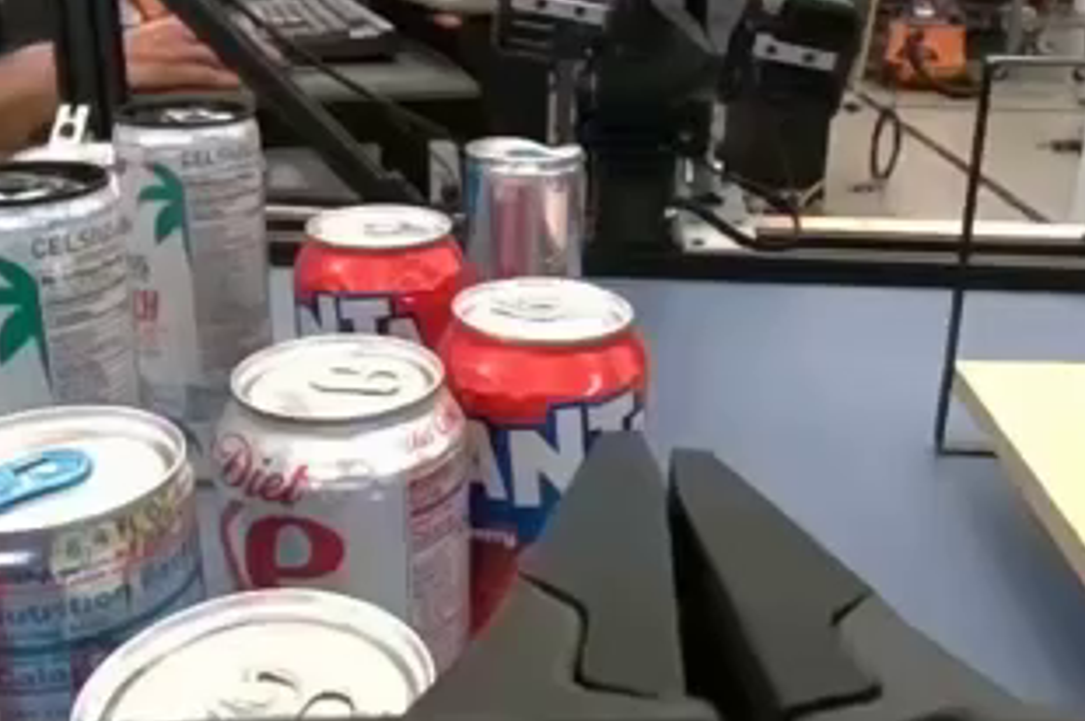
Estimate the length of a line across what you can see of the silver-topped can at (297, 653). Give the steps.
Physical span ≈ 5.2 cm
Opposite edges: (107, 662), (425, 648)
Span in the image = √((425 − 107)² + (662 − 648)²) = 318 px
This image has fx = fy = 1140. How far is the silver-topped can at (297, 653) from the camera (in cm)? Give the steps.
Depth = focal length × physical span / span in the image = 1140 × 5.2 / 318 = 18.6 cm
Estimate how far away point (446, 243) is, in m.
0.44
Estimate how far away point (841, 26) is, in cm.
58.8
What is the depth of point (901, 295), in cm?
74.4
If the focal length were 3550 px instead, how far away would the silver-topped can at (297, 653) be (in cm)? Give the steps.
Depth = focal length × physical span / span in the image = 3550 × 5.2 / 318 = 58.1 cm
